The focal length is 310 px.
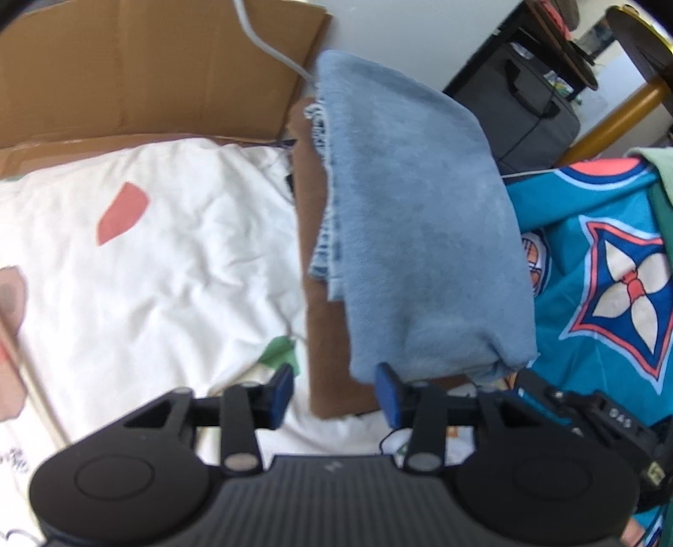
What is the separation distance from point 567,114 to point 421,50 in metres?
0.454

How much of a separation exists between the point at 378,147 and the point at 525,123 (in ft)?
1.757

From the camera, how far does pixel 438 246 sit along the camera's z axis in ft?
0.714

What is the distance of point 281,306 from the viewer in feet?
1.009

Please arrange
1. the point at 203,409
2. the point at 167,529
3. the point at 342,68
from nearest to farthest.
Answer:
the point at 167,529, the point at 203,409, the point at 342,68

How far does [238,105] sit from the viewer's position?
33.8 centimetres

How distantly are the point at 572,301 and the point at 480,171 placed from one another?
185 mm

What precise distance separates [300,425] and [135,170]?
1.123ft

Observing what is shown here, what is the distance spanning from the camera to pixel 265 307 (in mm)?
301

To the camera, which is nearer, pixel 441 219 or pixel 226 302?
pixel 441 219

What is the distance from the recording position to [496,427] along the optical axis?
2.70 inches

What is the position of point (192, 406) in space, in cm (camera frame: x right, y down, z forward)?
(-4.3, 3.3, 8.4)

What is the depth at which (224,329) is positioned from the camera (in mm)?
279

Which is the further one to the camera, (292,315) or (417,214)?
(292,315)

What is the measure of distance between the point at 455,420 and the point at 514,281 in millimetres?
236

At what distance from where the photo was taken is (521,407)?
0.078 metres

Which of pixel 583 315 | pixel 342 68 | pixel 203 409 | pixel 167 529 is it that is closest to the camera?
pixel 167 529

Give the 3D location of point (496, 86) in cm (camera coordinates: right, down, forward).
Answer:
(33.3, -42.8, 46.0)

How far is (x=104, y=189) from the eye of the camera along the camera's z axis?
273 mm

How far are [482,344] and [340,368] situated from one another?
0.374 feet

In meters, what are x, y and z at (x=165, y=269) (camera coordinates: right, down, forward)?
(-0.167, -0.027, 0.276)

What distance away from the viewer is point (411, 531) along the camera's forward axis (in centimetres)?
4.0

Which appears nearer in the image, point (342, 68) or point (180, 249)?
point (342, 68)
